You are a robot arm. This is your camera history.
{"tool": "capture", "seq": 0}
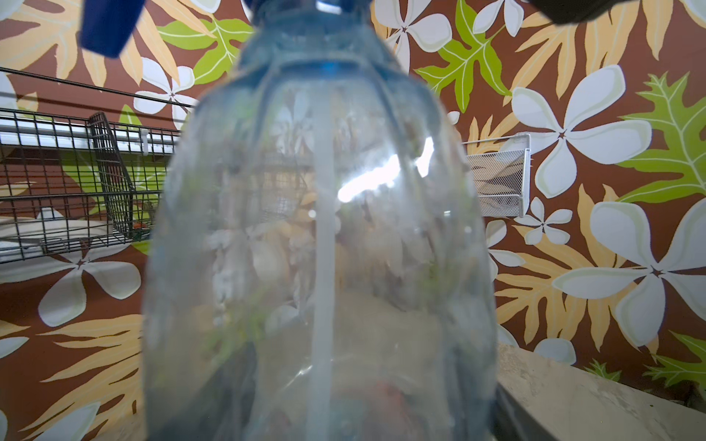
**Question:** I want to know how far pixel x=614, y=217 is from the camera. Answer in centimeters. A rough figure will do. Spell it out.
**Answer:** forty-six centimetres

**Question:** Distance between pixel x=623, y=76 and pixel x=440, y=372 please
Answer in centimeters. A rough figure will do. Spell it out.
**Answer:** sixty-one centimetres

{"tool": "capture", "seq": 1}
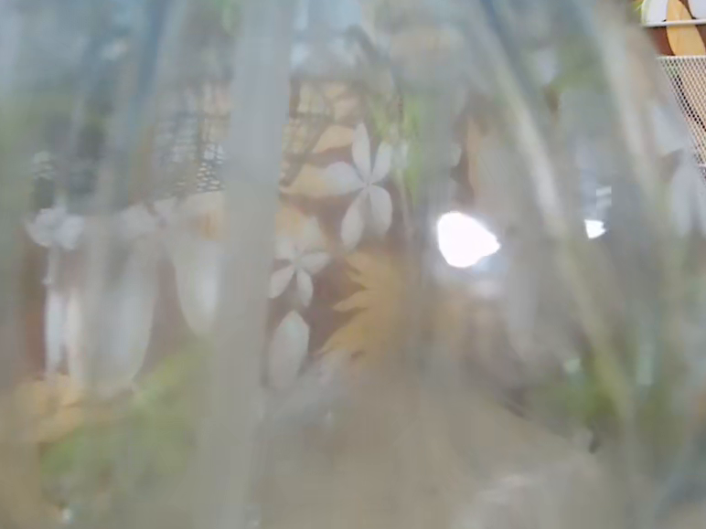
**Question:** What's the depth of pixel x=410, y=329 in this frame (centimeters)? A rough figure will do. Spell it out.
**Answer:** fifteen centimetres

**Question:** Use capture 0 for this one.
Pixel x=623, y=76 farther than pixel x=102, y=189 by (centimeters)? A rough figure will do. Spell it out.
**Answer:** eight centimetres

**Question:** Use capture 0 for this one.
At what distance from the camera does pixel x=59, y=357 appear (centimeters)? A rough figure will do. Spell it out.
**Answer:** thirty-three centimetres

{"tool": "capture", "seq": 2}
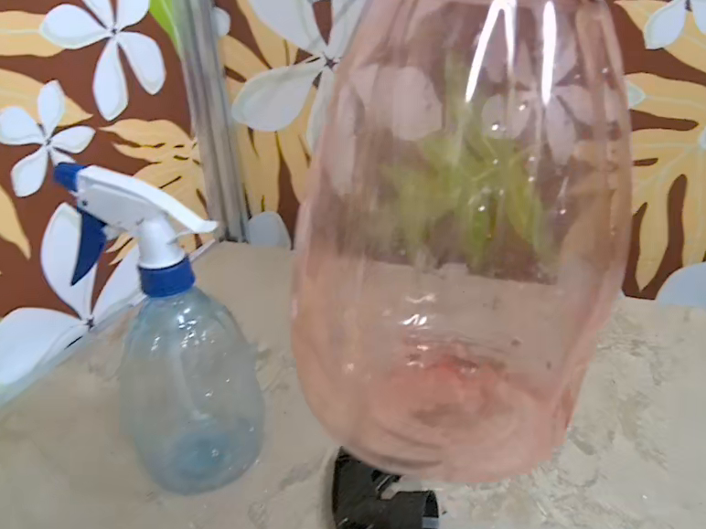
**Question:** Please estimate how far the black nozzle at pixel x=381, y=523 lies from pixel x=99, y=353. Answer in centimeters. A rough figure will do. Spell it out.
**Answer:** thirty-three centimetres

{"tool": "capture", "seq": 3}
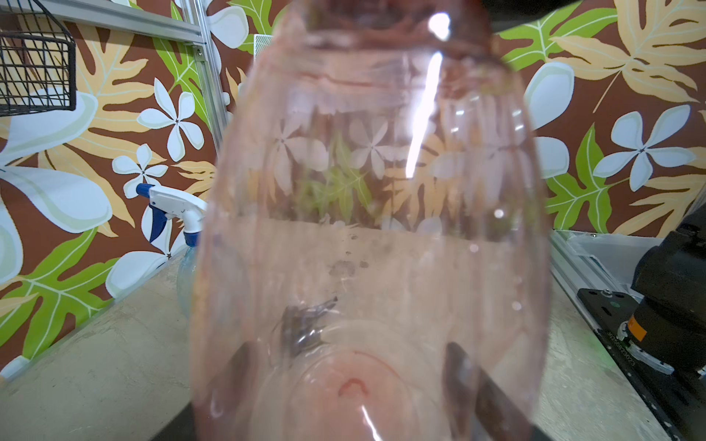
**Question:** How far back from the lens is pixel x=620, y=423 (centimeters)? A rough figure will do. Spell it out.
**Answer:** twenty-five centimetres

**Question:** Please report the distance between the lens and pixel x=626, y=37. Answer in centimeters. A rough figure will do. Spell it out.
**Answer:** forty centimetres

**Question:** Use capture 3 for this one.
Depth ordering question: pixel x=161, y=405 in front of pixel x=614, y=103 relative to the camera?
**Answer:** yes

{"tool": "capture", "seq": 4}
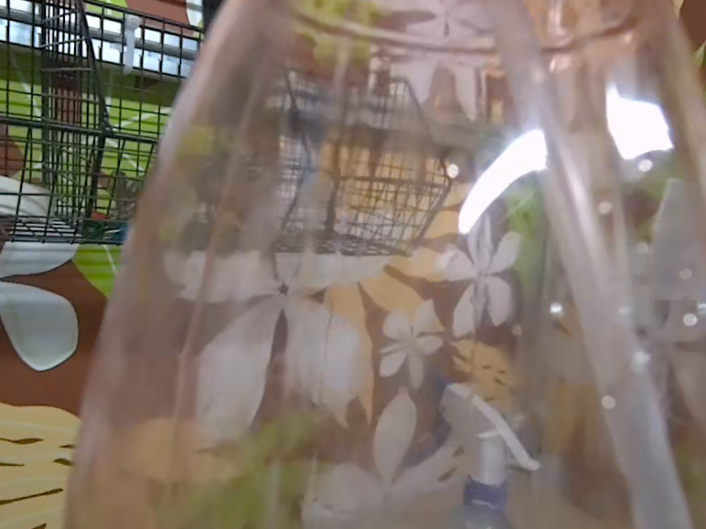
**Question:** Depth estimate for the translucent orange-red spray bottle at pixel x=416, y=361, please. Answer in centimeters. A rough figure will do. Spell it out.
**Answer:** five centimetres

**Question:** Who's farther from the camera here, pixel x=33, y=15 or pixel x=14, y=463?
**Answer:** pixel x=14, y=463

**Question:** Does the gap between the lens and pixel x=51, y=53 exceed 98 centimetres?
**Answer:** no

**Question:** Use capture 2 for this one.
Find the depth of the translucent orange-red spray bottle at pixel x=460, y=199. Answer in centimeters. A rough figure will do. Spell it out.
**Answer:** thirteen centimetres

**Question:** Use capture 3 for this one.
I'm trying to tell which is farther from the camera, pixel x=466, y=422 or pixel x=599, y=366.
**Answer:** pixel x=599, y=366

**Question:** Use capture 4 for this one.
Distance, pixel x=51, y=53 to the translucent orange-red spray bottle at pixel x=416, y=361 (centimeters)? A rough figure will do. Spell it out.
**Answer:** forty-one centimetres

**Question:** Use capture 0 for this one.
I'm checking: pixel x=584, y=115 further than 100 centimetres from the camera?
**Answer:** no

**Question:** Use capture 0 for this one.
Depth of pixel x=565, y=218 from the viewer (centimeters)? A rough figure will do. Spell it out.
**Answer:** fifty centimetres

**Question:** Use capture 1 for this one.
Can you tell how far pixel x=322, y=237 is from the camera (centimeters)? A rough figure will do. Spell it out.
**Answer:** fifteen centimetres

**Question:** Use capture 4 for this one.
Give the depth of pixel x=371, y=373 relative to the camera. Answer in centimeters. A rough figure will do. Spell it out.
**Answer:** five centimetres

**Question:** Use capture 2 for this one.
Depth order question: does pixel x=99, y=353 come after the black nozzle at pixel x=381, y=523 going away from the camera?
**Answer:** yes

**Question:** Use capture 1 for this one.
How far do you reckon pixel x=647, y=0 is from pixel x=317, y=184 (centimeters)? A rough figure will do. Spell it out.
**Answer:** fifty-seven centimetres

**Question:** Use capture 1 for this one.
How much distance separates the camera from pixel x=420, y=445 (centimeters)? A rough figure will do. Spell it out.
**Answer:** thirteen centimetres

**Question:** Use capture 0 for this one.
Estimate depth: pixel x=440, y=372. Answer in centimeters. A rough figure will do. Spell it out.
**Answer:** ten centimetres

